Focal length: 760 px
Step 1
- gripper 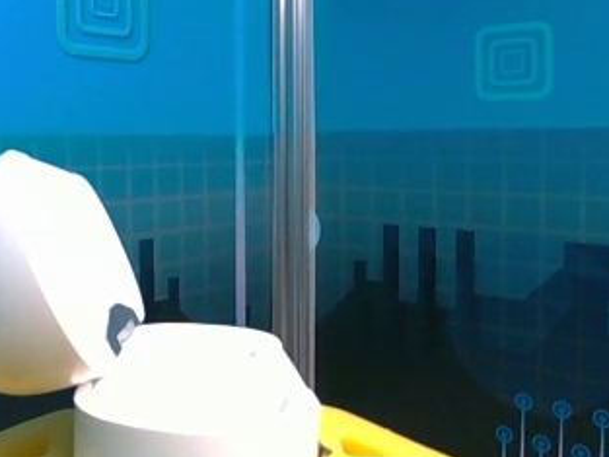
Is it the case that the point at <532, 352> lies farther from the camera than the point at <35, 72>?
Yes.

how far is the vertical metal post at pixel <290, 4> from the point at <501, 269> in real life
~38.3cm.

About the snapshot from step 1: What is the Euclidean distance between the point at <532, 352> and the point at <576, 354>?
~4.2cm.

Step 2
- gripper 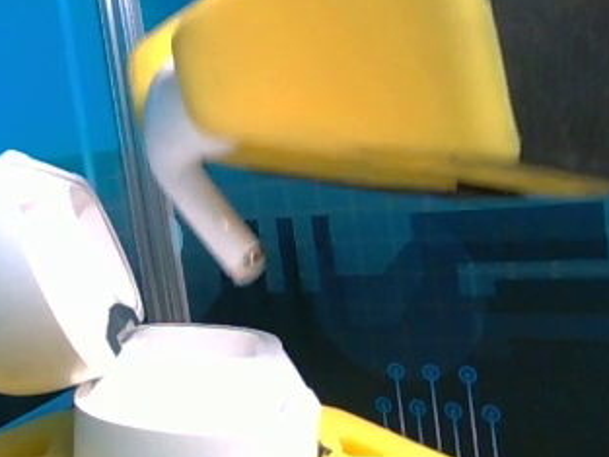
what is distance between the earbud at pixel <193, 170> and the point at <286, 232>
~75.2cm.

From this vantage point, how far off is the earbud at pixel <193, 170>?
~9.7cm.

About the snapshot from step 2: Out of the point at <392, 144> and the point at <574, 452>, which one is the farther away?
The point at <574, 452>.

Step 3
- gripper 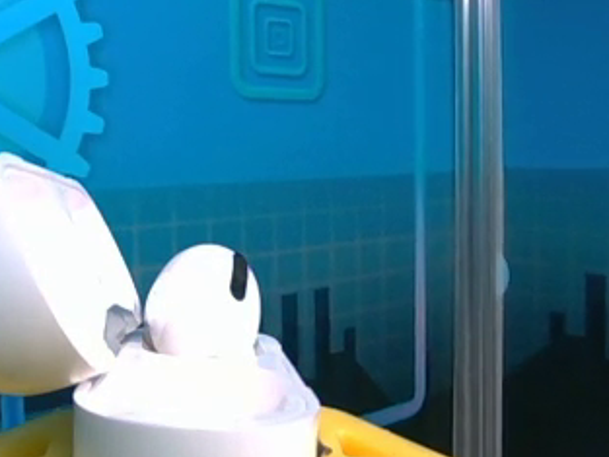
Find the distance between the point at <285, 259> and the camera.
~71.8cm.

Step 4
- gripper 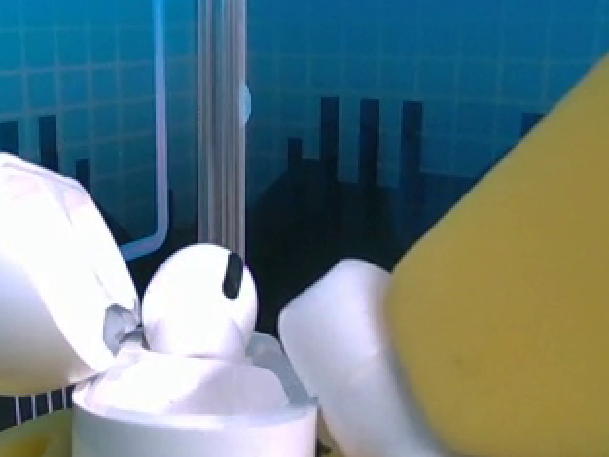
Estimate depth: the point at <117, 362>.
~6.6cm.

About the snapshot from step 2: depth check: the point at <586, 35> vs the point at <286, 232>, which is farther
The point at <286, 232>.

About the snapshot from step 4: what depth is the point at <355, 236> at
~78.6cm.

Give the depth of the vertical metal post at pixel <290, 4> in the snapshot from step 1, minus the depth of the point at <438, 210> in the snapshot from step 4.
16.5cm.

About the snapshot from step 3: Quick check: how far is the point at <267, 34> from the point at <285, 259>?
~20.9cm.

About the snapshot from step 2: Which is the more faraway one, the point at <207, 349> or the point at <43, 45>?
The point at <43, 45>.

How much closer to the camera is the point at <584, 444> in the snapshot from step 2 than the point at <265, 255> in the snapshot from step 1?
16.4cm.

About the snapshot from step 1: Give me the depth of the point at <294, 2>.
~89.9cm.

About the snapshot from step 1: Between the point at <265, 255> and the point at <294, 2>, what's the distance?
~30.5cm.

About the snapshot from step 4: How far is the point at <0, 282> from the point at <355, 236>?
~73.6cm.

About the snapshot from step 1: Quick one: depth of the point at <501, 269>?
~81.8cm.

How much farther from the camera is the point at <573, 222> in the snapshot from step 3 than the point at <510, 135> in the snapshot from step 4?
14.4cm.

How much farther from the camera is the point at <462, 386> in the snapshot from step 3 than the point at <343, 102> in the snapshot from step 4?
15.1cm.

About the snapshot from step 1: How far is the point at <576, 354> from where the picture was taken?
~78.6cm.

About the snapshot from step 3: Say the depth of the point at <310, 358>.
~74.8cm.

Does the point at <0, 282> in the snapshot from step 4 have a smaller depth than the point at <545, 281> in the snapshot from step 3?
Yes.

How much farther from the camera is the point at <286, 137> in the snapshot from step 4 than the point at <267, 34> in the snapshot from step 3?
11.2cm.

